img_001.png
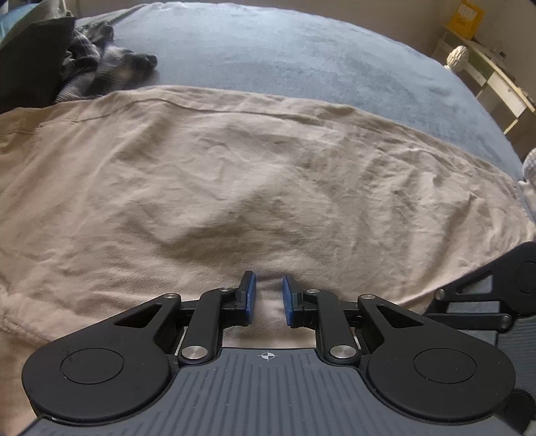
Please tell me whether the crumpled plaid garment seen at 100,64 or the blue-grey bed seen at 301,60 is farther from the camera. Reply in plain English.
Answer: That's the blue-grey bed.
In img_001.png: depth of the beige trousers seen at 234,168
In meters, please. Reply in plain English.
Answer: Roughly 0.201 m from the viewpoint.
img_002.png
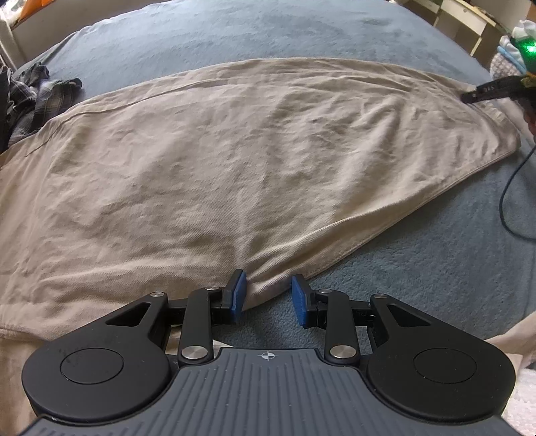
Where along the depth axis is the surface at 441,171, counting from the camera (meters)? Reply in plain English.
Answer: I'd estimate 0.207 m.
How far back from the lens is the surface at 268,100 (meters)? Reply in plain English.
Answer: It's roughly 0.228 m from the lens.
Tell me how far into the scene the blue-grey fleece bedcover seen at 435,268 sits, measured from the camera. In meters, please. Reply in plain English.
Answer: 0.174 m from the camera.
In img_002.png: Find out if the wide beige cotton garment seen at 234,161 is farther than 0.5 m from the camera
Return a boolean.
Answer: false
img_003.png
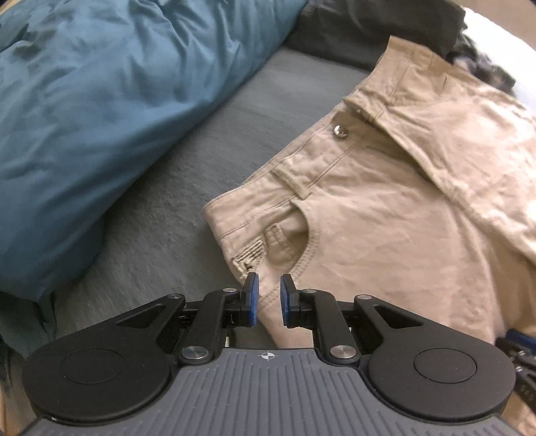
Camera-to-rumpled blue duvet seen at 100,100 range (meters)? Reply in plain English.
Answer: It's roughly 0.199 m from the lens.
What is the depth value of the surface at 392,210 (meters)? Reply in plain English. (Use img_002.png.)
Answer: The surface at 392,210 sits about 0.182 m away.
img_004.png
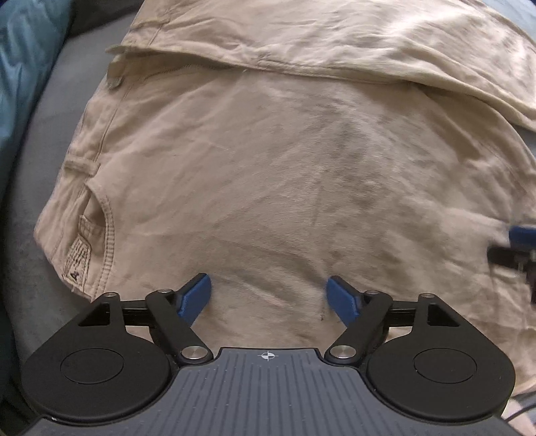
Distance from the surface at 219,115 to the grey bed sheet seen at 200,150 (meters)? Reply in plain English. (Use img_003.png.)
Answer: It's about 0.062 m.
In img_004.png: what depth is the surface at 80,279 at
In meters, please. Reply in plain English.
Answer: Close to 0.162 m.
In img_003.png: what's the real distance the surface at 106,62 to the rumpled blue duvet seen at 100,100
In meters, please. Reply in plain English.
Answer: Just about 0.046 m.
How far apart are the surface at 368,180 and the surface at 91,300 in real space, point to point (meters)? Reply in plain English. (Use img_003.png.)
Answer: They're about 0.398 m apart.
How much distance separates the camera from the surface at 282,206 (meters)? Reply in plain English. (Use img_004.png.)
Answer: It's about 0.159 m away.
